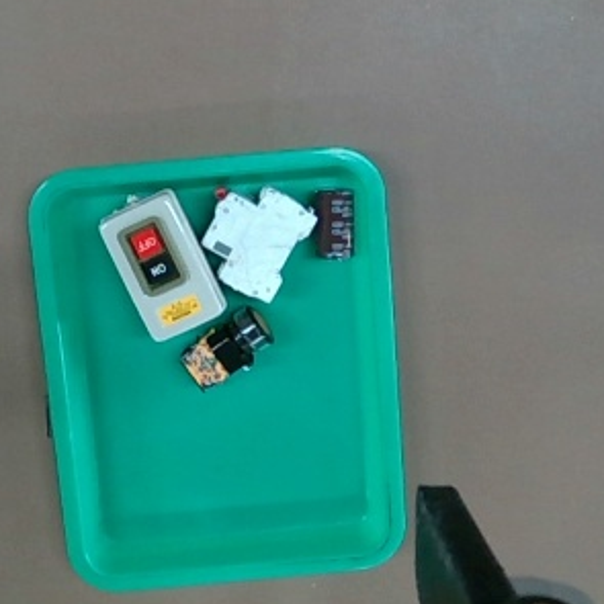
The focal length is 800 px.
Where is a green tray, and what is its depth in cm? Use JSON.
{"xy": [267, 473], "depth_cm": 63.7}
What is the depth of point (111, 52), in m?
0.595
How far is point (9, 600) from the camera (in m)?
0.651
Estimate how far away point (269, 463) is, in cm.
63.6
